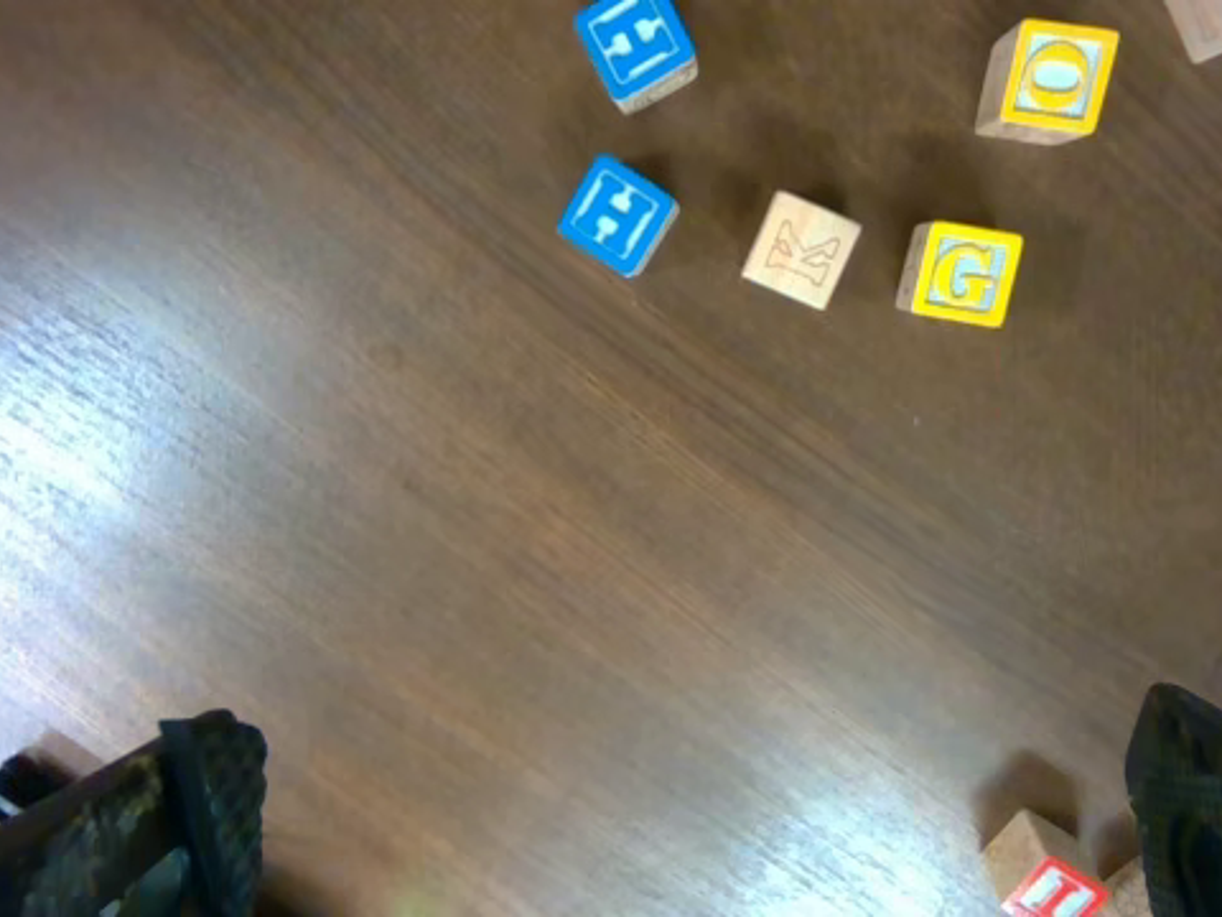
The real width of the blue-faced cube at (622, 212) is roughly 3.1 cm.
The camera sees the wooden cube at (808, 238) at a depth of 27.3 cm.
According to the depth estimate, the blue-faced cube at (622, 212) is 27.7 cm from the camera.
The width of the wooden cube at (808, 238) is 3.0 cm.
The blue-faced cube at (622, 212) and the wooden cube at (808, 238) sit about 6.2 cm from each other.
